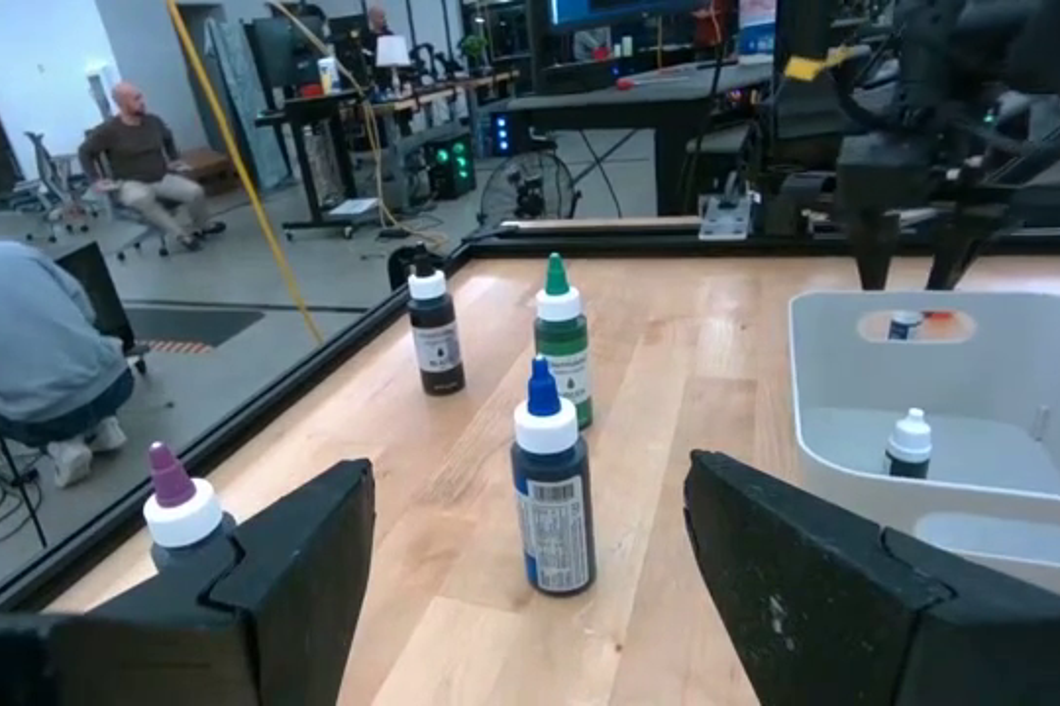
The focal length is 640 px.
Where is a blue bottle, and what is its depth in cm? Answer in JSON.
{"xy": [550, 450], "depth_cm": 27.3}
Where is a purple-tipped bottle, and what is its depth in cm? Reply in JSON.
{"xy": [189, 520], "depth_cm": 25.0}
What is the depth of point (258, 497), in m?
0.416
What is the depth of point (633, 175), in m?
3.214
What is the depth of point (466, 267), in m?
0.794
